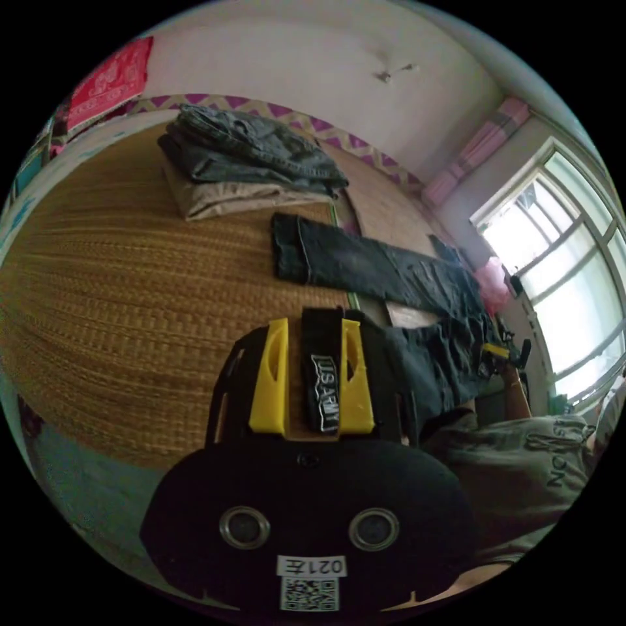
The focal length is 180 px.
Depth reading at pixel [318, 449], in mm?
50 millimeters
What's the z-distance of pixel [324, 293] from the camera, in mm?
360 millimeters
pixel [430, 364] vs pixel [472, 385], which is further away
pixel [472, 385]
What is the distance between the camera and pixel [328, 182], in mm?
462 millimeters
